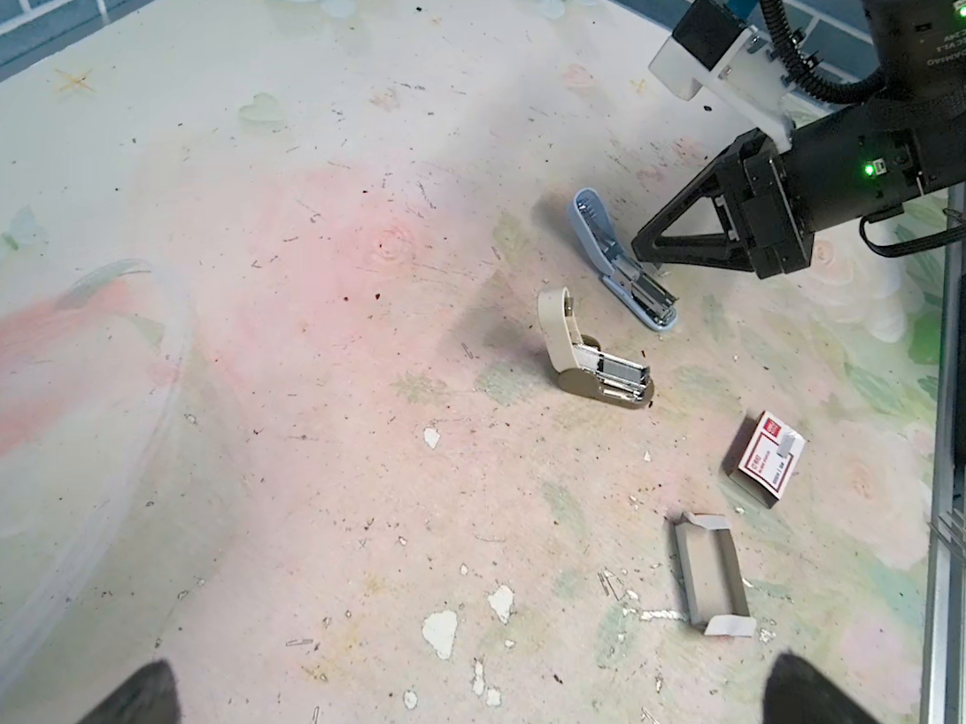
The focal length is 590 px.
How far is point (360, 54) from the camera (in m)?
0.53
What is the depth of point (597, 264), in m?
0.44
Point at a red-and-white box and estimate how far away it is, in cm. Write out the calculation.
Position in the image: (776, 443)
Edges: (753, 493), (786, 426)
Apparent size = √((786 - 753)² + (493 - 426)²) = 75 px
Actual size ≈ 4.8 cm
Depth = focal length × actual size / apparent size = 590 × 4.8 / 75 = 37.8 cm
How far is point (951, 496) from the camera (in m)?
0.41
